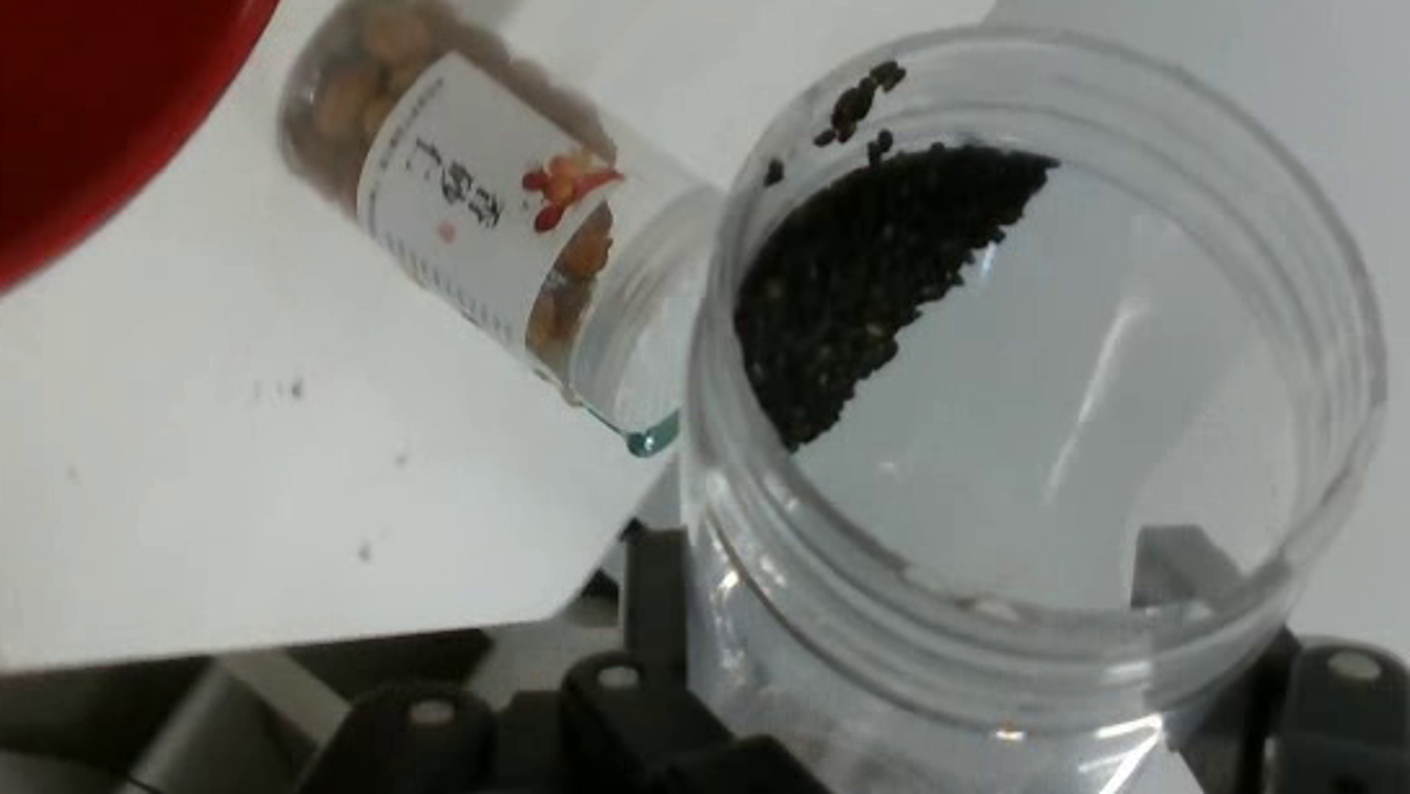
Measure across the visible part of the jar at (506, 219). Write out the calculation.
Actual span ≈ 6.2 cm
Edge pixels: (444, 299), (595, 108)
Span in the image = √((595 − 444)² + (299 − 108)²) = 243 px
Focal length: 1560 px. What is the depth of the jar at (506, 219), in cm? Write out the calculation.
Depth = focal length × actual span ÷ span in the image = 1560 × 6.2 ÷ 243 = 39.8 cm
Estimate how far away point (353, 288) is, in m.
0.487
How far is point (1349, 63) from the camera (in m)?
1.053
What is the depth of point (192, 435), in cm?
46.4
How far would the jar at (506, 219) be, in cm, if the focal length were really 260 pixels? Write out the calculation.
Depth = focal length × actual span ÷ span in the image = 260 × 6.2 ÷ 243 = 6.6 cm
